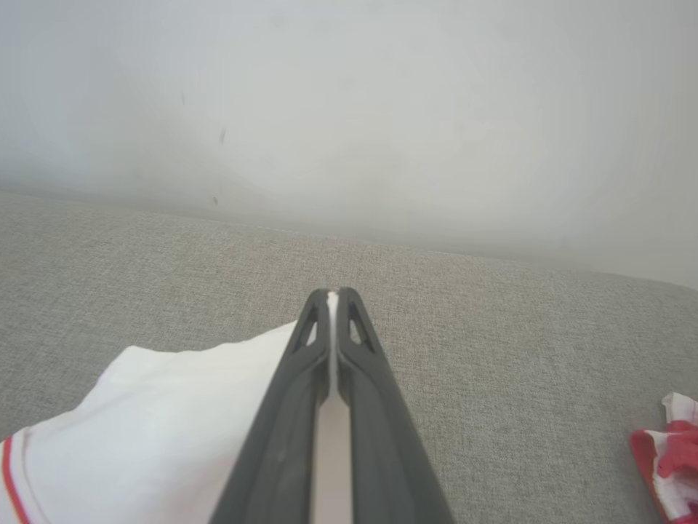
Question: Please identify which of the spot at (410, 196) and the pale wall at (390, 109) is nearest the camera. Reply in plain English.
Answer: Of the spot at (410, 196) and the pale wall at (390, 109), the shallower in depth is the pale wall at (390, 109).

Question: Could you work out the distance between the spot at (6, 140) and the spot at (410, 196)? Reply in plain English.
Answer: The estimated distance from the spot at (410, 196) to the spot at (6, 140) is 47.4 centimetres.

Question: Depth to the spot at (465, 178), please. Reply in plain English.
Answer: The scene depth at the spot at (465, 178) is 36.2 centimetres.

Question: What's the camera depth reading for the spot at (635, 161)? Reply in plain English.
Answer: Looking through the camera, the spot at (635, 161) is about 32.5 centimetres away.

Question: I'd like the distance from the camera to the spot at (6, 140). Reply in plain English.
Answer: From the lens, the spot at (6, 140) is about 40.9 centimetres away.

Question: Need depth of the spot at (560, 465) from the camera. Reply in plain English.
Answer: Along the camera's viewing axis, the spot at (560, 465) is 15.0 centimetres out.

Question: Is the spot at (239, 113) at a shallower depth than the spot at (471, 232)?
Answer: Yep.

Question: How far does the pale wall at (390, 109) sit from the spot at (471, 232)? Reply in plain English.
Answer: A string stretched from the spot at (471, 232) to the pale wall at (390, 109) would measure 16.3 centimetres.

